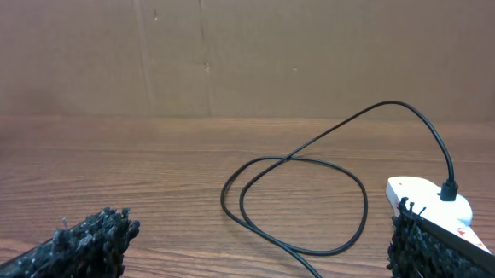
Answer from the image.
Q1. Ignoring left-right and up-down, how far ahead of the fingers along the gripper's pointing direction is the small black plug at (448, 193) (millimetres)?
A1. That'd be 160 mm.

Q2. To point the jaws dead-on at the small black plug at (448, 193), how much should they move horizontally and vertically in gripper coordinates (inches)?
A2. To line the gripper up with the small black plug at (448, 193) in its own frame, it should move 7.6 in to the right and 4.5 in down.

